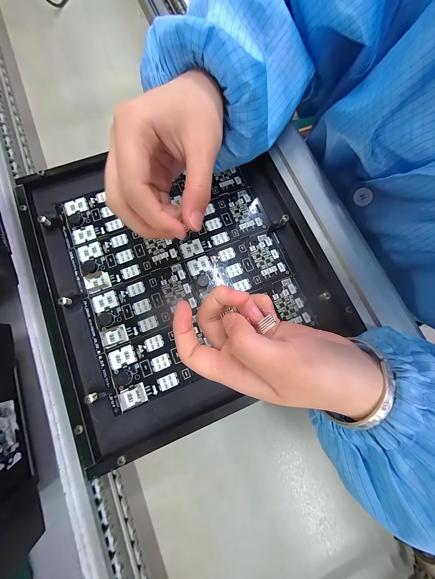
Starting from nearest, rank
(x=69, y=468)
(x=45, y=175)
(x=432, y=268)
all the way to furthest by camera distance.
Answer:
(x=69, y=468), (x=432, y=268), (x=45, y=175)

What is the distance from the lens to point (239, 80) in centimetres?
12.5

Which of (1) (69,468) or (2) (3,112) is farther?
(2) (3,112)

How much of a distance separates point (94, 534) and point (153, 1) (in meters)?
0.801

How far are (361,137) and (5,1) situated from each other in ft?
2.562

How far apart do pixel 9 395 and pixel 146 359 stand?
9.1 centimetres

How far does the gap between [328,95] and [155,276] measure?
0.287m

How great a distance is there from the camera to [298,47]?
0.175 meters

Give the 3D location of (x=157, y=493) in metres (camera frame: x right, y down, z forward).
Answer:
(-0.075, 0.258, 0.252)

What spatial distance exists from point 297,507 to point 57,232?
43.9cm

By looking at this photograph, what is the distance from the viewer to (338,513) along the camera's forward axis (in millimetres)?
254

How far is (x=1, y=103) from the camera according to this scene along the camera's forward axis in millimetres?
254

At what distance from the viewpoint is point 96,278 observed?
0.659 feet

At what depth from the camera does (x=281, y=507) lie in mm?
255

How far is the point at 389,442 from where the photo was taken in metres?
0.104

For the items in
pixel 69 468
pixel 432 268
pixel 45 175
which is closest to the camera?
pixel 69 468

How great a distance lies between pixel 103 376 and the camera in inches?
7.16

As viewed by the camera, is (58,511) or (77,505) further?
(58,511)

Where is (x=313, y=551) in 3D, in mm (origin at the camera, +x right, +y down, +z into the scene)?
(118, 324, 247)

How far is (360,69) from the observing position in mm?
185

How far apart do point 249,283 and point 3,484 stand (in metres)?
0.215

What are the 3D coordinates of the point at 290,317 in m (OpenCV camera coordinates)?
(0.072, 0.028, 0.198)

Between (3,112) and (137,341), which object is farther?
(3,112)
